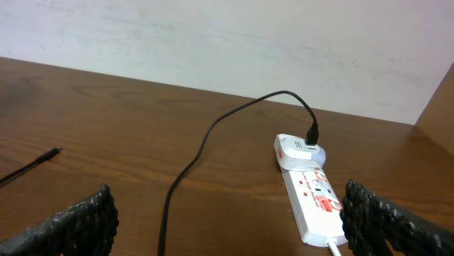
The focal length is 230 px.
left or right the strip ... right
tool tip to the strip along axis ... 15.6 centimeters
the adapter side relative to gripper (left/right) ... right
